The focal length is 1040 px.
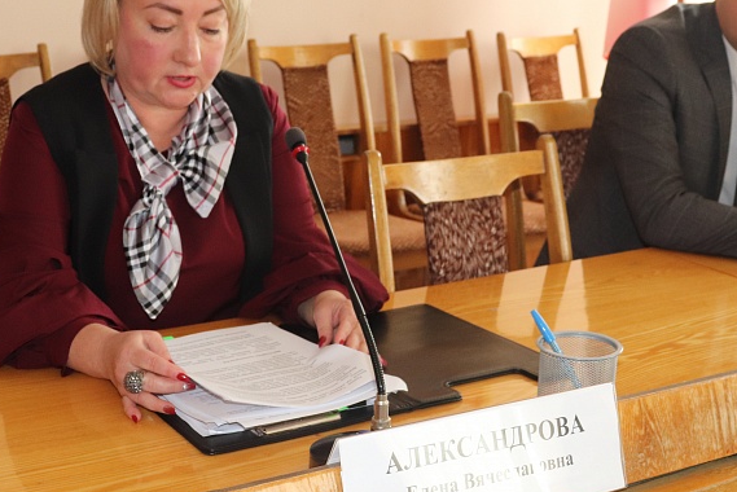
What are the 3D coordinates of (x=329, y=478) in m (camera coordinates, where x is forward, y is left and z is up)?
(0.87, 0.03, -0.19)

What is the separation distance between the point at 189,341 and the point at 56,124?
1.39 feet

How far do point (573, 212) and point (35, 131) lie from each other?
1.27 m

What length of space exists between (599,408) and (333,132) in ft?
9.22

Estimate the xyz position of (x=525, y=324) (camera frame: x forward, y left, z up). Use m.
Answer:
(1.58, -0.24, -0.12)

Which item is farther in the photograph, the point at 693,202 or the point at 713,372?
the point at 693,202

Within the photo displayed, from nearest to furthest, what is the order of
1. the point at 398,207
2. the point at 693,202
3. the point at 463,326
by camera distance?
1. the point at 463,326
2. the point at 693,202
3. the point at 398,207

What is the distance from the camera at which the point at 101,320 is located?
4.82 ft

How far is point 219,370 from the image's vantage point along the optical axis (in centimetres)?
131

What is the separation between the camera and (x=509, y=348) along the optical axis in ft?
4.78

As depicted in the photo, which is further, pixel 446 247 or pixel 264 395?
pixel 446 247

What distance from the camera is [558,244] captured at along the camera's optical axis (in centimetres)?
212

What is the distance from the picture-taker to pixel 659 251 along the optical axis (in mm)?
2063

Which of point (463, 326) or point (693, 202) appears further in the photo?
point (693, 202)

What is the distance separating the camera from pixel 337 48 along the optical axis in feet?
12.2

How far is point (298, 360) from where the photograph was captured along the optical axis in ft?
4.49

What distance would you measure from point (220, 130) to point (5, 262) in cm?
41

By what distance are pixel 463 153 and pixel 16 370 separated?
2951 millimetres

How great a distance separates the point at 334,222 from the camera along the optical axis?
3452 millimetres

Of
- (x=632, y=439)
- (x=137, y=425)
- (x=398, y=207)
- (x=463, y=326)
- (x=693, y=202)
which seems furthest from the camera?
(x=398, y=207)

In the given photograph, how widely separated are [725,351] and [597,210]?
0.90 metres

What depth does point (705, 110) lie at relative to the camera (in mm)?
2158

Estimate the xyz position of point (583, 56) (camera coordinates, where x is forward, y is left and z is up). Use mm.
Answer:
(4371, -915, 807)
